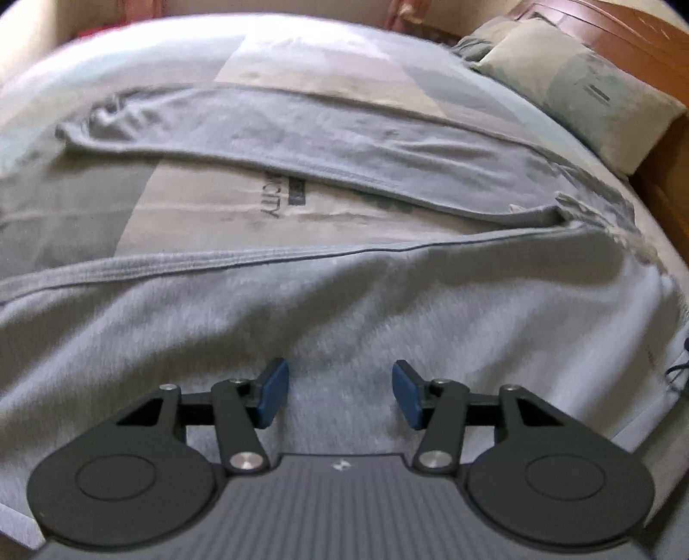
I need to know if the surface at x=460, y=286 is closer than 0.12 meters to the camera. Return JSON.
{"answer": false}

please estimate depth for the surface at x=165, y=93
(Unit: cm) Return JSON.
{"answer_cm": 30.5}

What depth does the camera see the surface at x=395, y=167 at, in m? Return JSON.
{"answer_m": 0.292}

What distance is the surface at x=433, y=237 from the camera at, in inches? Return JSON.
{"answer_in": 9.5}

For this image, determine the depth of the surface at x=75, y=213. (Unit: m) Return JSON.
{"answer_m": 0.183}

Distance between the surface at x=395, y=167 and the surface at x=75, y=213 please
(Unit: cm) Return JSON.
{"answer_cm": 28.9}

